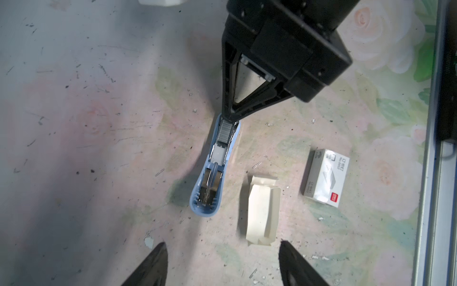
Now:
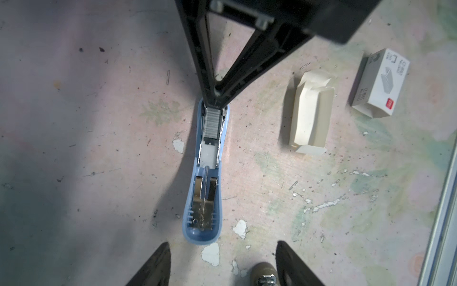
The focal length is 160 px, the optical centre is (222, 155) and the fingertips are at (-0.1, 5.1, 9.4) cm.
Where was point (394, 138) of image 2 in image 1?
[351, 221]
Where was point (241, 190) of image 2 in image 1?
[204, 280]
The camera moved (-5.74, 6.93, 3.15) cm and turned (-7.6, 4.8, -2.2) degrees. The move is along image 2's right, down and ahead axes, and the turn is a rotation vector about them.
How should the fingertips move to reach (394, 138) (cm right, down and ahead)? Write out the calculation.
Match in image 1: (351, 221)
Lens distortion: small
Without the rotation = (351, 221) rotated by (7.6, -4.8, 2.2) degrees = (323, 198)
Shift in x = 323 − 394 = -71 px
Pixels from centre = 323 − 222 = 101 px
Depth = (focal length × move right − pixels from centre × move ahead) ÷ shift = (160 × (-5.74) − 101 × 3.15) ÷ (-71) = (-918.4 − 318.15) ÷ (-71) = -1236.55 ÷ (-71) = 17.4 cm
Right of the camera = (x − centre x) × depth ÷ focal length = (394 − 222) × 17.4 ÷ 160 = 18.7 cm
Down from the camera = (y − centre y) × depth ÷ focal length = (138 − 155) × 17.4 ÷ 160 = -1.8 cm
Offset = (right, down, depth) − fingertips = (18.7, -1.8, 17.4) − (-0.1, 5.1, 9.4) = (18.8, -6.9, 8.0) cm
Between the fingers? no
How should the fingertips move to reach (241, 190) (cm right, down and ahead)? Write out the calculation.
Match in image 1: (204, 280)
Lens distortion: small, but non-square pixels can throw off triangulation
Depth by eye ≈ 15.4 cm
Right of the camera ≈ 1.9 cm
Down from the camera ≈ 3.1 cm
Offset = (right, down, depth) − fingertips = (1.9, 3.1, 15.4) − (-0.1, 5.1, 9.4) = (2.0, -2.0, 6.0) cm
Between the fingers? no
